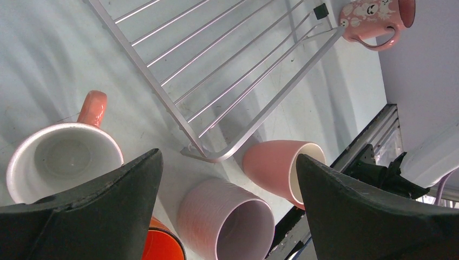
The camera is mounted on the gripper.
1. If this photo were flipped horizontally, which side of the mauve cup at (235, 232) would the small pink-handled cup at (69, 154) appear on, right or left?
Right
2. Scanning the photo from the right edge inward, does the pink cup at (270, 157) show up later than the small pink-handled cup at (69, 154)?
No
3. Going to the pink cup at (270, 157) and then back again, does the gripper move rightward first, in the camera's view?
Yes
4. Flicking between left and right images of a stereo camera here, which would appear to jump more: the mauve cup at (235, 232) or the small pink-handled cup at (69, 154)?
The small pink-handled cup
5. With y growing downward, would a filter keeping objects whose y is greater than the y of the mauve cup at (235, 232) keep the pink cup at (270, 157)?
No
6. Dragging both straight at the camera, does the small pink-handled cup at (69, 154) reach it before the mauve cup at (235, 232)?
Yes
